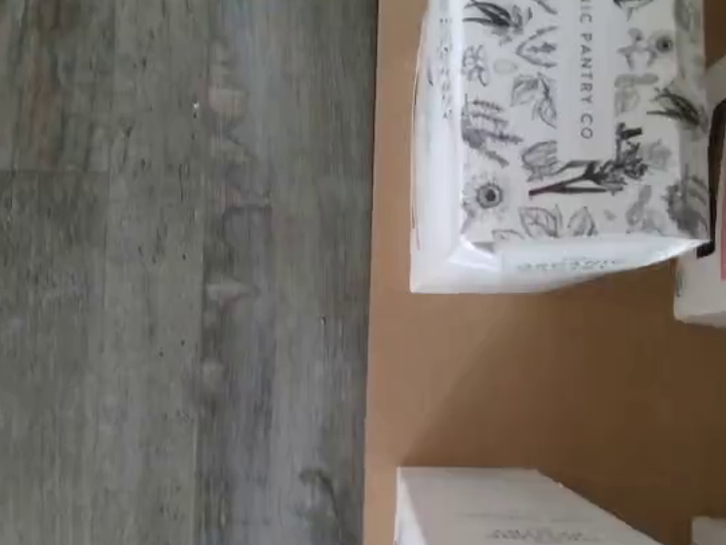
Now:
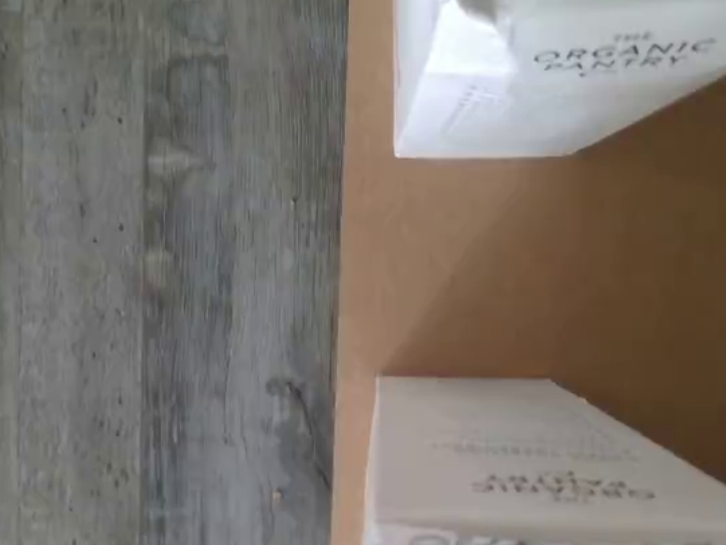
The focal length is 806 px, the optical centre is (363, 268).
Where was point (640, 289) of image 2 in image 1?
[603, 396]
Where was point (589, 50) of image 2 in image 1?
[549, 264]
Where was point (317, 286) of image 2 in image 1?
[342, 391]
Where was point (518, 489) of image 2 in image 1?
[514, 537]
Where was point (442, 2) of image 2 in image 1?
[461, 241]
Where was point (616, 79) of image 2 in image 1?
[569, 273]
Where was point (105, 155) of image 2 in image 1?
[171, 284]
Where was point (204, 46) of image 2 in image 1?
[253, 198]
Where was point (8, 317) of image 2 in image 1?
[87, 419]
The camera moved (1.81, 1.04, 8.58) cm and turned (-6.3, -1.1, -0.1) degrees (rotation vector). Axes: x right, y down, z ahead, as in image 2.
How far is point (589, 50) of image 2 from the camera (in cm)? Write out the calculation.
In image 1: (549, 264)
Lens distortion: small
Without the rotation = (549, 264) rotated by (6.3, 1.1, 0.1) degrees = (567, 175)
Disparity in y = 175 - 50 = 125 px
Pixels from centre = 175 - 268 = -93 px
Depth = (focal length · move down - pixels from centre · move ahead) / disparity = (806 · 1.04 - (-93) · 8.58) / 125 = (838.24 - (-797.94)) / 125 = 1636.18 / 125 = 13.1 cm
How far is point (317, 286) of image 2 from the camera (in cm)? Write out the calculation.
In image 1: (342, 391)
Lens distortion: small
Without the rotation = (342, 391) rotated by (6.3, 1.1, 0.1) degrees = (357, 301)
Disparity in x = 357 - 317 = 40 px
Pixels from centre = 357 - 363 = -6 px
Depth = (focal length · move right - pixels from centre · move ahead) / disparity = (806 · 1.81 - (-6) · 8.58) / 40 = (1458.86 - (-51.48)) / 40 = 1510.34 / 40 = 37.8 cm
